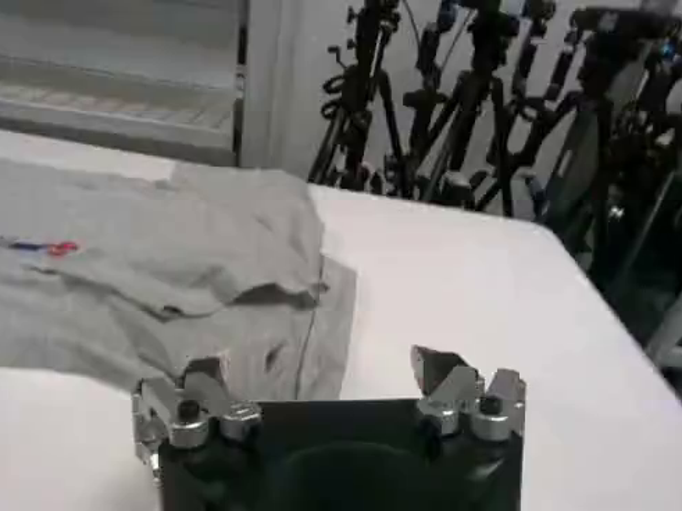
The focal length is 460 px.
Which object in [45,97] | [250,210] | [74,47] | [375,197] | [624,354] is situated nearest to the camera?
[624,354]

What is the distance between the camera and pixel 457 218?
61.6 cm

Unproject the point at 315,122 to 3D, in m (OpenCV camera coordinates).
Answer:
(-0.079, -0.408, 1.427)

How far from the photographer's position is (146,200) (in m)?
0.512

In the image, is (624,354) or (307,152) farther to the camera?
(307,152)

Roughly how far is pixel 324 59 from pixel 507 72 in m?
0.517

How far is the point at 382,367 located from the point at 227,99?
1088mm

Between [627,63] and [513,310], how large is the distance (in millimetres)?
881

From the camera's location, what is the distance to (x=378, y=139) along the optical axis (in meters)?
1.408

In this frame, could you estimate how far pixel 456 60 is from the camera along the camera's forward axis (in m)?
1.342

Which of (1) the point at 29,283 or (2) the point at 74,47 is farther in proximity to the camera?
(2) the point at 74,47

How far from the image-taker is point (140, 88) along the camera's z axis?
3.991 feet

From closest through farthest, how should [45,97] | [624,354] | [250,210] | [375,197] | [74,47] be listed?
1. [624,354]
2. [250,210]
3. [375,197]
4. [45,97]
5. [74,47]

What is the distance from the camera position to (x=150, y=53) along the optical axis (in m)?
1.259

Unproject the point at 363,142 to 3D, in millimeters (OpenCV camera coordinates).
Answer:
(47, -245, 1011)

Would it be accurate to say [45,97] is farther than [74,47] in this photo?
No

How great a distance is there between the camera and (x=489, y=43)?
3.410 ft

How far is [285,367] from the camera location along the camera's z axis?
1.079 ft

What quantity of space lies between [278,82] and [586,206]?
0.893 metres

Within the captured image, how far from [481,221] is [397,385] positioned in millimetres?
347

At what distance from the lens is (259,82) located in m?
1.275

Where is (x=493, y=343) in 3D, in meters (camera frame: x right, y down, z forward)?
(0.130, 0.075, 0.399)

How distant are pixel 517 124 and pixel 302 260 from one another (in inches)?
48.03
